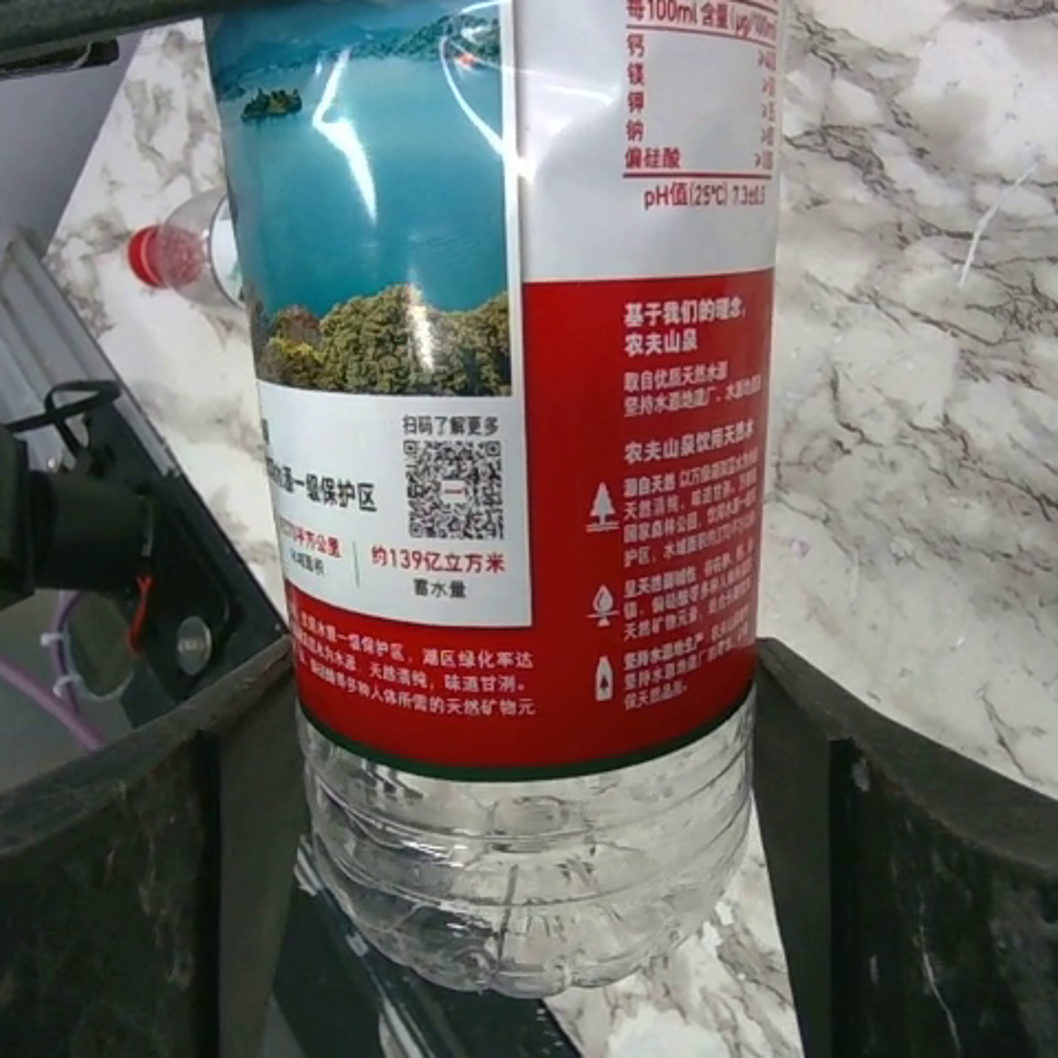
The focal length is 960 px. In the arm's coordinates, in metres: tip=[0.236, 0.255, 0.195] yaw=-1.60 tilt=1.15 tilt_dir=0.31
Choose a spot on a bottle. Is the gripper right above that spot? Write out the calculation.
Bottle: pixel (508, 208)
Spot straight below the gripper: (892, 668)
Error right in the image ≈ 0.040 m (measured in the arm's xy plane; from this camera angle, the point appears left of the landing spot)
Error up in the image ≈ 0.038 m
Image right, in the arm's axes = (cos(yaw), sin(yaw)) = (cos(-1.60), sin(-1.60)) = (-0.029, -1.000)
Image up, in the arm's axes = (-sin(yaw), cos(yaw)) = (1.000, -0.029)
Move = error right × image right + error up × image up = 0.040 × (-0.029, -1.000) + 0.038 × (1.000, -0.029) = (0.037, -0.041) m
New position = tip + move = (0.236, 0.255) + (0.037, -0.041) = (0.273, 0.214) m
Distance to move = √(0.037² + (-0.041)²) = 0.055 m
Lined up (within 0.02 m)? 0.055 ≥ 0.02, so no
